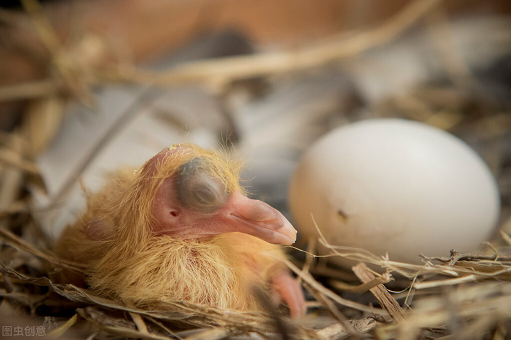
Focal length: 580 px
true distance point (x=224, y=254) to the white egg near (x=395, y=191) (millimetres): 33
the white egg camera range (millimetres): 105
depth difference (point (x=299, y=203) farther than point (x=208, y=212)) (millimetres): 22
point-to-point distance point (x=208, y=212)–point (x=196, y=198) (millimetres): 4
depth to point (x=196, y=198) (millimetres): 89
